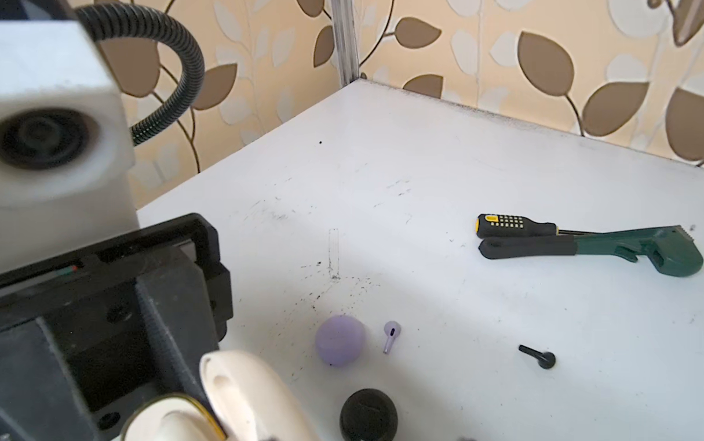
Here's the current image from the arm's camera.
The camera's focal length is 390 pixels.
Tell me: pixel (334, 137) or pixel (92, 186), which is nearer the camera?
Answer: The nearer one is pixel (92, 186).
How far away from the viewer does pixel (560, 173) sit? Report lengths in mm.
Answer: Maybe 557 mm.
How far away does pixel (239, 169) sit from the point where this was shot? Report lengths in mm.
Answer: Close to 663 mm.
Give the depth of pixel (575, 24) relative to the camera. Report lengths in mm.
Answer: It's about 584 mm away.
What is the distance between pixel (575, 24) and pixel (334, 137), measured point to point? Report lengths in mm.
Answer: Close to 404 mm.
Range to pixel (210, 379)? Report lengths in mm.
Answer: 110 mm, roughly.
